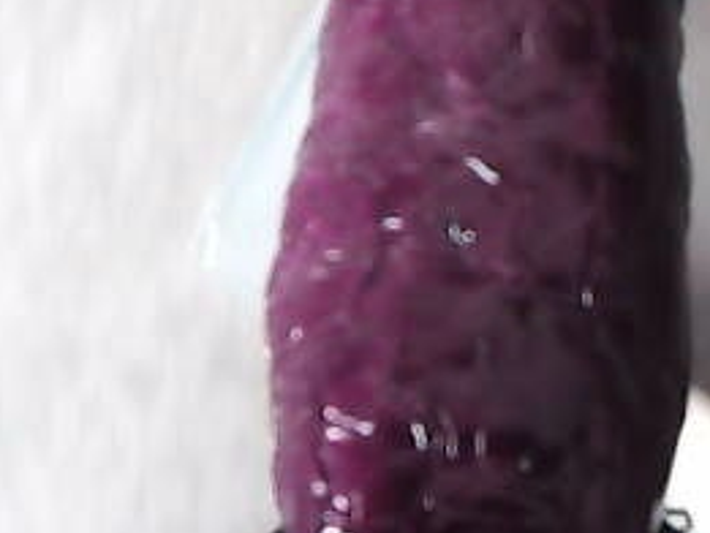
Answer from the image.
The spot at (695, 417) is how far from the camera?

Maybe 25.4 centimeters.

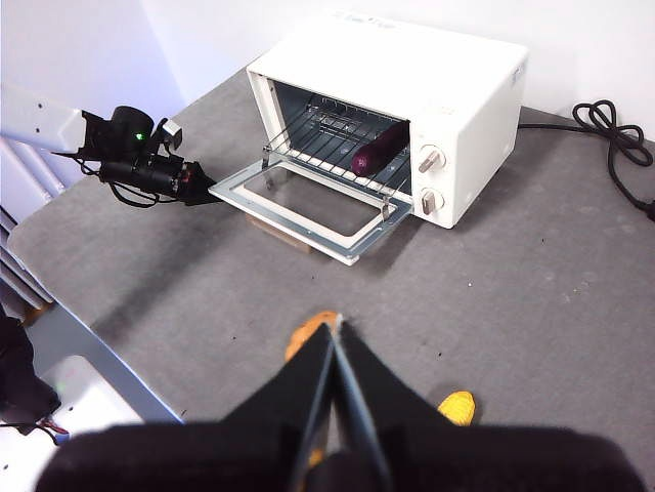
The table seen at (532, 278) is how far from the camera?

Maybe 63.0 centimeters.

